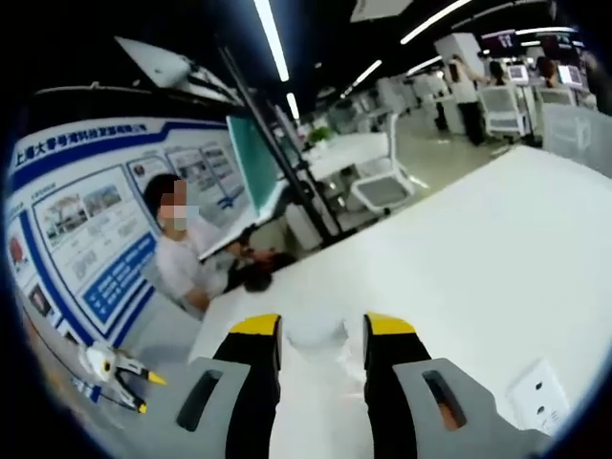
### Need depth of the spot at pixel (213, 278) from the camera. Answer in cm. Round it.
The depth is 92 centimeters.

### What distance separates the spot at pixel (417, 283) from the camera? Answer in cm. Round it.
29 centimeters, roughly.

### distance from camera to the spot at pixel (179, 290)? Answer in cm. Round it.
Its depth is about 71 centimeters.

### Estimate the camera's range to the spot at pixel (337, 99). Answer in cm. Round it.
Approximately 379 centimeters.

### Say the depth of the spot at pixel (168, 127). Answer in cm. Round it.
The spot at pixel (168, 127) sits about 223 centimeters away.

